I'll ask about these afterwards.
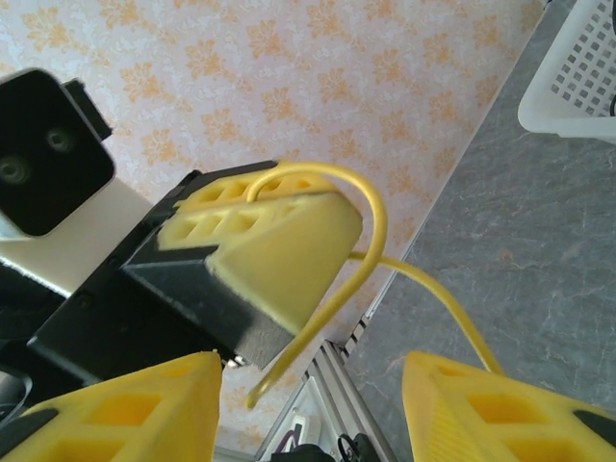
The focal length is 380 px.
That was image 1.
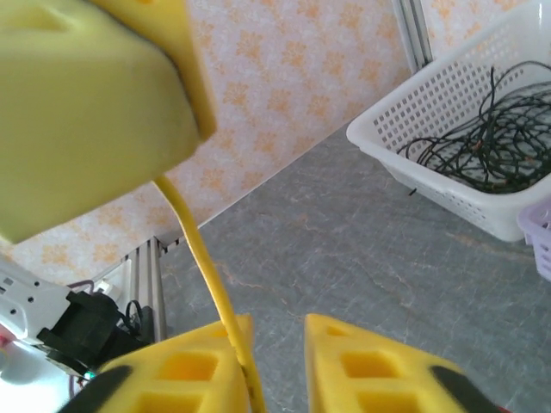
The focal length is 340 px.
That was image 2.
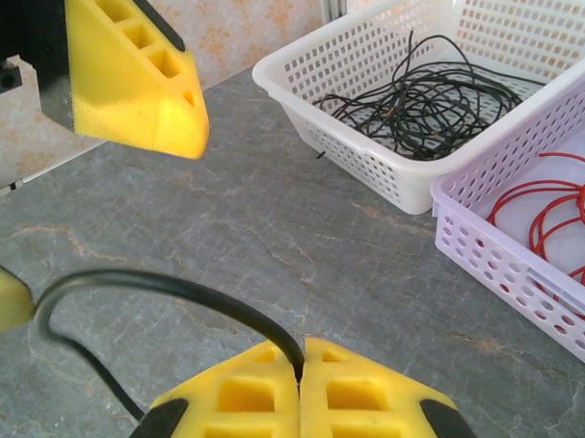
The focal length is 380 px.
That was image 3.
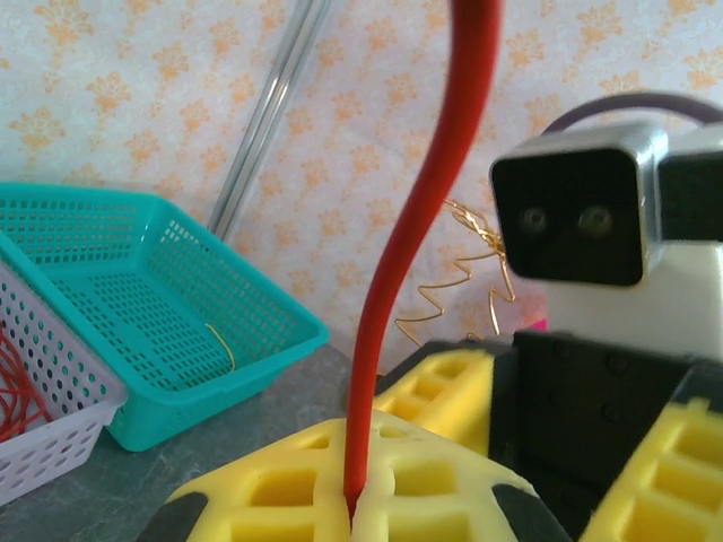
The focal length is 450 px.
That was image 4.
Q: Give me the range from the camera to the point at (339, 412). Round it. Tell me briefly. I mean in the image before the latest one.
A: Roughly 6 centimeters from the viewpoint.
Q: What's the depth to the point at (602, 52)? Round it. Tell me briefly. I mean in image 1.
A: It's roughly 35 centimeters from the lens.
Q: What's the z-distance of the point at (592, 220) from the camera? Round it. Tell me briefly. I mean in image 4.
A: The point at (592, 220) sits about 12 centimeters away.
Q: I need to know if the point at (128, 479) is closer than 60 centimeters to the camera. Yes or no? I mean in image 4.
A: yes
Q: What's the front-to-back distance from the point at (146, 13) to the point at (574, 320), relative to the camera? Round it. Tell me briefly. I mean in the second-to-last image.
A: Around 11 centimeters deeper.
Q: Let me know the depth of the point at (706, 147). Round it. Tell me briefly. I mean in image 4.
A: The depth is 11 centimeters.
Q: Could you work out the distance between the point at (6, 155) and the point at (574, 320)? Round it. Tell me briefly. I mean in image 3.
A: Estimated: 73 centimeters.
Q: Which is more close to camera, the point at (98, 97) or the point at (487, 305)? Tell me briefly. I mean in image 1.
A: The nearer one is the point at (487, 305).
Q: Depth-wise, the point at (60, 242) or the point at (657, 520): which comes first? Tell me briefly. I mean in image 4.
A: It's the point at (657, 520).
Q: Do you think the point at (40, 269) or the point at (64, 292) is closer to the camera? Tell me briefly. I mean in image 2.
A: It's the point at (64, 292).
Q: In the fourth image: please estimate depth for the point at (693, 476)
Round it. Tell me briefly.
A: That's 8 centimeters.
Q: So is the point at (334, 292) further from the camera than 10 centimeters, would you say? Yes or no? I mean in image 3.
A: yes
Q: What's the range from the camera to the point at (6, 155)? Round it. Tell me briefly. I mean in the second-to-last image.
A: Somewhere near 58 centimeters.
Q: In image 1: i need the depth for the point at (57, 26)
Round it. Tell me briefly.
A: 48 centimeters or so.
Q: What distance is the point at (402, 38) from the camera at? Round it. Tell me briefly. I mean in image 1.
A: Maybe 60 centimeters.
